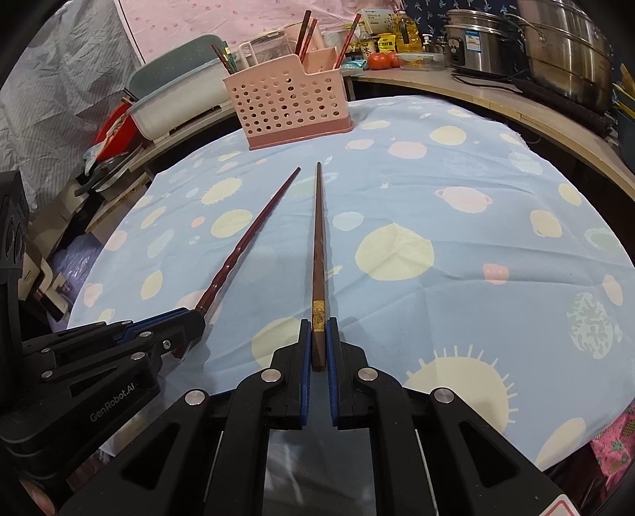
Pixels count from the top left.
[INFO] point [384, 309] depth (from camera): 137 millimeters
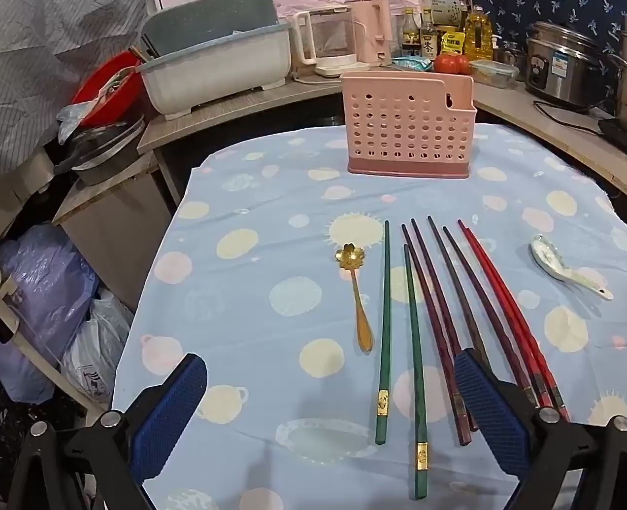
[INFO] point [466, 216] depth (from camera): 335 millimeters
